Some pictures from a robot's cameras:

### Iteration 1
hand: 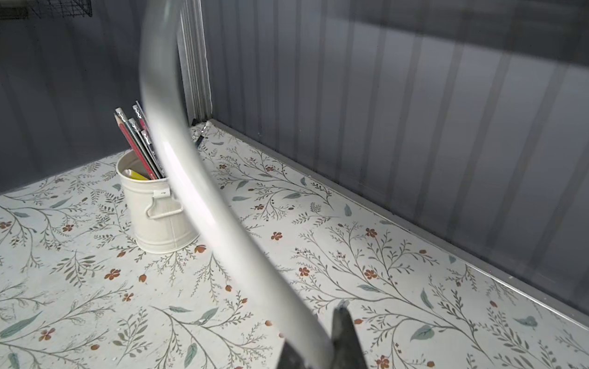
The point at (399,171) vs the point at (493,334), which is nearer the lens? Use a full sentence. Out of the point at (399,171) and the point at (493,334), closest to the camera is the point at (493,334).
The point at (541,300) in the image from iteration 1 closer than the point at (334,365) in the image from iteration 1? Nope

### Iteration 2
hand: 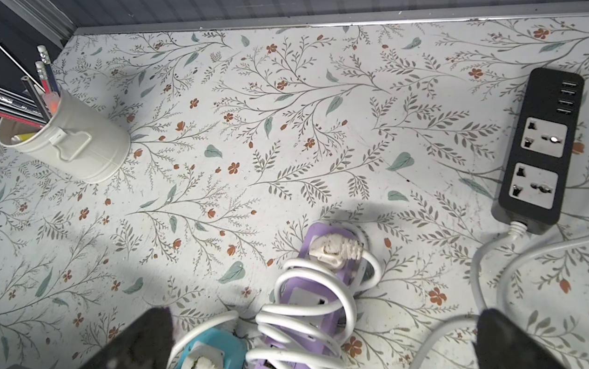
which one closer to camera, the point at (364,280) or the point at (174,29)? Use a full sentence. Comparing how far the point at (364,280) and the point at (174,29) are from the camera, the nearer is the point at (364,280).
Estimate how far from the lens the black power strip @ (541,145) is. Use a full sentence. In camera coordinates, the black power strip @ (541,145) has a depth of 27.7cm.
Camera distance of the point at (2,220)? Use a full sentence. The camera sees the point at (2,220) at a depth of 54.2cm.

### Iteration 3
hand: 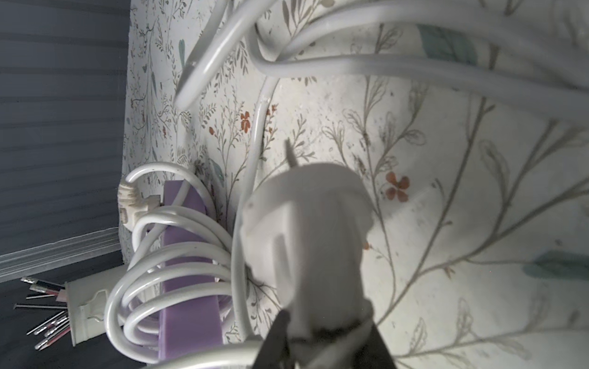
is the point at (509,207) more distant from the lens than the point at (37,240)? Nope
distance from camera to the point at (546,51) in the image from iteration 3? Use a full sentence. The distance between the camera and the point at (546,51) in the image from iteration 3 comes out to 7.2cm.
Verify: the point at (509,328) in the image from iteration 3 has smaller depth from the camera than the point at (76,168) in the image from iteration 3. Yep
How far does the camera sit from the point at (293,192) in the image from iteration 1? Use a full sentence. The point at (293,192) in the image from iteration 1 is at a depth of 56.9cm.
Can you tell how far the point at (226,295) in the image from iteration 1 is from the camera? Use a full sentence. The distance between the camera and the point at (226,295) in the image from iteration 1 comes out to 40.8cm.
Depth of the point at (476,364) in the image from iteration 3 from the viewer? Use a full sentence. Along the camera's viewing axis, the point at (476,364) in the image from iteration 3 is 10.8cm out.
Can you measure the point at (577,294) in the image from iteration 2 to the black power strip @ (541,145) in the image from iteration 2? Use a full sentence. The distance separating the point at (577,294) in the image from iteration 2 and the black power strip @ (541,145) in the image from iteration 2 is roughly 12.5cm.
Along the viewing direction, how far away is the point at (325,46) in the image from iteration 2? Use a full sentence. Relative to the camera, the point at (325,46) in the image from iteration 2 sits at a depth of 44.9cm.
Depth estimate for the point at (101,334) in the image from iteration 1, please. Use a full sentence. In camera coordinates, the point at (101,334) in the image from iteration 1 has a depth of 37.4cm.
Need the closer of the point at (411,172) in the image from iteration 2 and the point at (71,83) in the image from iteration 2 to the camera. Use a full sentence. Weighing the point at (411,172) in the image from iteration 2 against the point at (71,83) in the image from iteration 2 for camera distance, the nearer is the point at (411,172) in the image from iteration 2.
